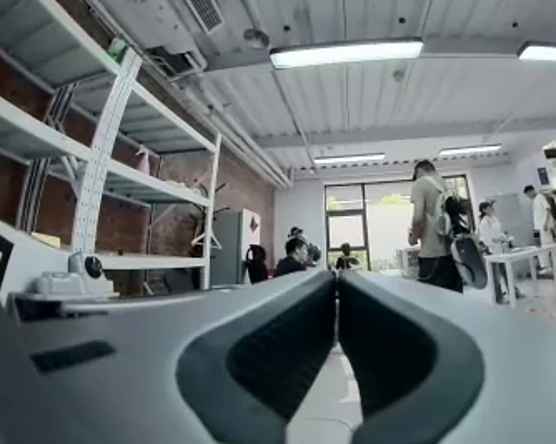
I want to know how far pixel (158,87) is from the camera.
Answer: Around 85.6 inches.
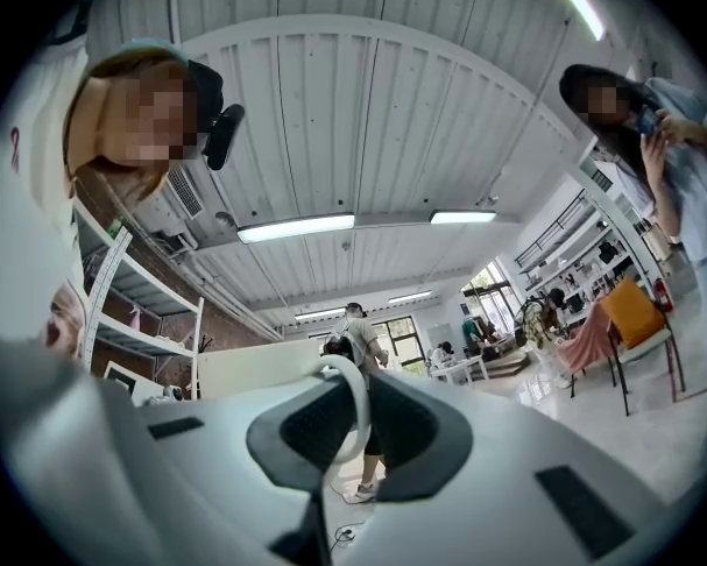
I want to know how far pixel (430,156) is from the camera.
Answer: Around 63.8 inches.
